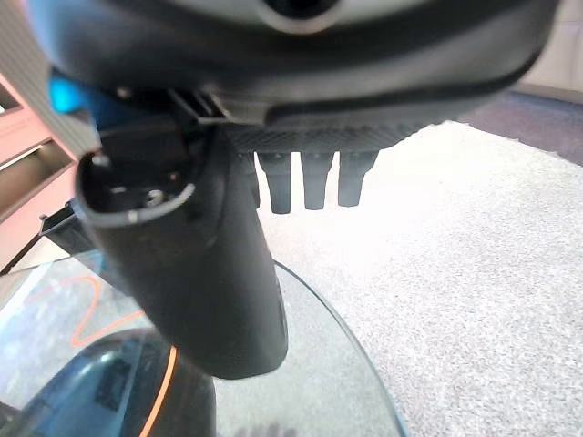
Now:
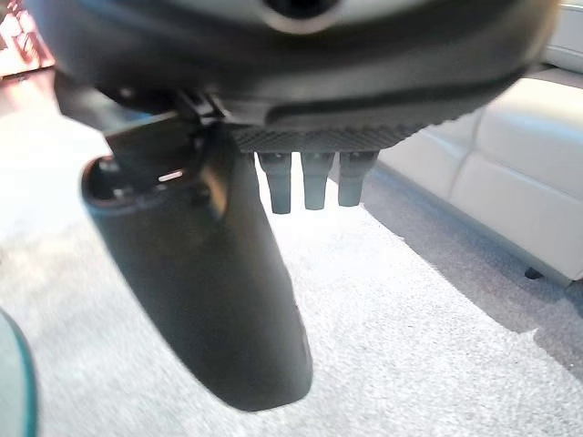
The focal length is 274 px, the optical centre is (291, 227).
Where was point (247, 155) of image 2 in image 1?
on the gripper
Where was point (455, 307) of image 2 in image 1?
out of view
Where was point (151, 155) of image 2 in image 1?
on the gripper
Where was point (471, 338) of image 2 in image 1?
out of view
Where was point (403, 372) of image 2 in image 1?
out of view
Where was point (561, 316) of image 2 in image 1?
out of view
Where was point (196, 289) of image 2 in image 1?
on the gripper
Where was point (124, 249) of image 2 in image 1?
on the gripper
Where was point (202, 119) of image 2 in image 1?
on the gripper
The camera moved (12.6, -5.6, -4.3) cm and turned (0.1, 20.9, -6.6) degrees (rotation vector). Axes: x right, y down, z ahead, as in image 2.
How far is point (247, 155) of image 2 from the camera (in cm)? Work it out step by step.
In image 1: it moves with the camera, so can't triangulate
Depth ≈ 7.5 cm
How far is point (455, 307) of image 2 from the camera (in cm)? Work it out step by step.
In image 1: out of view, so can't triangulate
Depth ≈ 56.5 cm
